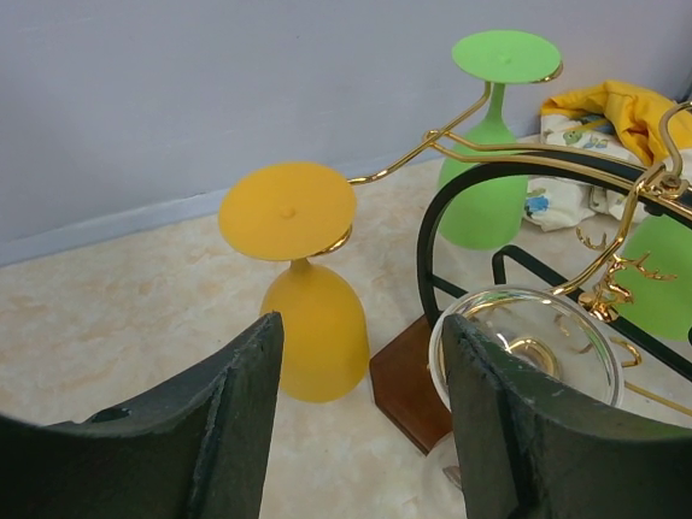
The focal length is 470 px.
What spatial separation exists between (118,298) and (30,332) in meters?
0.09

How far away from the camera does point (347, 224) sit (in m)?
0.24

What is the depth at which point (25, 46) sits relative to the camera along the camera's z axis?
440 mm

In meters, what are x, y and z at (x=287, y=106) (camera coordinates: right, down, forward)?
(-0.070, -0.184, 0.571)

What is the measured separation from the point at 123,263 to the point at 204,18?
0.937 feet

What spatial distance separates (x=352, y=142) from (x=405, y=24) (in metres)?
0.16

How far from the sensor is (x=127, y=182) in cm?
57.5

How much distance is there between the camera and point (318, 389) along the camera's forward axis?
0.34 m

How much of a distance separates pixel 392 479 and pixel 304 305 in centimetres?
19.8

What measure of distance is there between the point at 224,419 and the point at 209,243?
51.0cm

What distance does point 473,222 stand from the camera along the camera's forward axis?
41.4 centimetres

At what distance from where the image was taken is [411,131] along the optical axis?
0.66m

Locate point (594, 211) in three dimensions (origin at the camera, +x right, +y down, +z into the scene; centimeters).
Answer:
(31.0, -6.0, 57.5)

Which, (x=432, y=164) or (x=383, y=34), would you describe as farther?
(x=432, y=164)

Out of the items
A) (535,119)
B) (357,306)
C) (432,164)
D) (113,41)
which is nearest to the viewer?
(357,306)

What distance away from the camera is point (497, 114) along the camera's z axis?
0.37 m

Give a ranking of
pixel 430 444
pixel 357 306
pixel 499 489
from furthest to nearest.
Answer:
1. pixel 430 444
2. pixel 357 306
3. pixel 499 489

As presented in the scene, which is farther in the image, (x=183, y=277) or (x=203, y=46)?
(x=183, y=277)

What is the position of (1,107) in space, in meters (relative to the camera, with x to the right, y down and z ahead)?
(-0.338, -0.149, 0.471)

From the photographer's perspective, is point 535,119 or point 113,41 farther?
point 535,119

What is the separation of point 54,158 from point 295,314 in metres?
0.39

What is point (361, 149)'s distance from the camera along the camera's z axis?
653mm

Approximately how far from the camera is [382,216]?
59.7 centimetres
